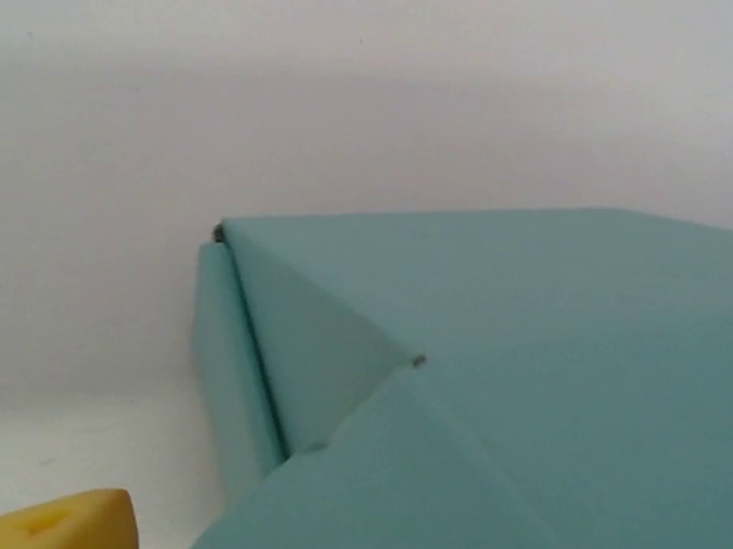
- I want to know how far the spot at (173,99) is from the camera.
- About 19 centimetres.
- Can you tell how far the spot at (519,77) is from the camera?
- About 24 centimetres.
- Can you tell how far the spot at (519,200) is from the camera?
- About 23 centimetres.
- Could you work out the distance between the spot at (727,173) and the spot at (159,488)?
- About 27 centimetres.
